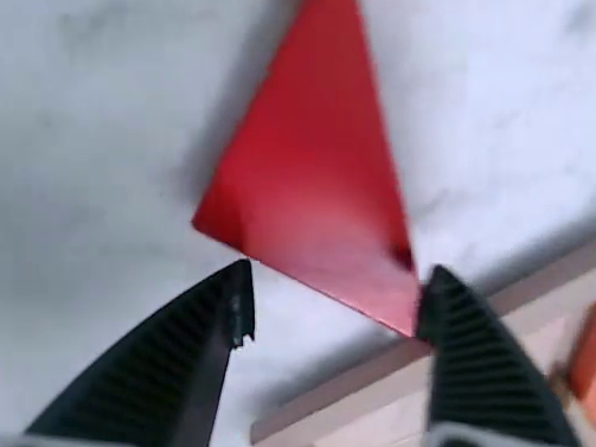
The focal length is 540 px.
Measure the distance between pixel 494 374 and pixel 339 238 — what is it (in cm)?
6.5

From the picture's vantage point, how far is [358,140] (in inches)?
5.67

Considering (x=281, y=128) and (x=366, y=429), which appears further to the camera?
(x=366, y=429)

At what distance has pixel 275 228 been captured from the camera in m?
0.15

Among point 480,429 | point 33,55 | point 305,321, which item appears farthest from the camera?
point 305,321

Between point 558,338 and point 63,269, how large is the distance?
160mm

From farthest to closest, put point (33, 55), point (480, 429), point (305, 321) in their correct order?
point (305, 321) > point (33, 55) > point (480, 429)

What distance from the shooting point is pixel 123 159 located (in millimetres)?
148

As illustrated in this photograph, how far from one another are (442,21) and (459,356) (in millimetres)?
85

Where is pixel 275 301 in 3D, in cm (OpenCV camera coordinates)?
(-0.7, 2.5, 17.1)

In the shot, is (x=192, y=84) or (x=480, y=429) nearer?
(x=480, y=429)

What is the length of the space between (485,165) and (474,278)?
1.42 inches

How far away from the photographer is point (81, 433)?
0.278ft

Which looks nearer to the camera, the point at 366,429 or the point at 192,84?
the point at 192,84

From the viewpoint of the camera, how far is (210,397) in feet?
0.36

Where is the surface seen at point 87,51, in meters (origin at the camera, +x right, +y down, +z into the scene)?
(-0.055, -0.045, 0.137)

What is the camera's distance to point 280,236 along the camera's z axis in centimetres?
15.4

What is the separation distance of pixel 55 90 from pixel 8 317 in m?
0.08

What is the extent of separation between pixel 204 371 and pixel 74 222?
0.251ft

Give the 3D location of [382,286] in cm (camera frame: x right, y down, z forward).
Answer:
(2.5, 1.9, 16.1)

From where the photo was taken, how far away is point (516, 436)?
85 mm

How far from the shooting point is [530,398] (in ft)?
0.30

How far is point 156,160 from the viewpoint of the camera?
5.87 inches
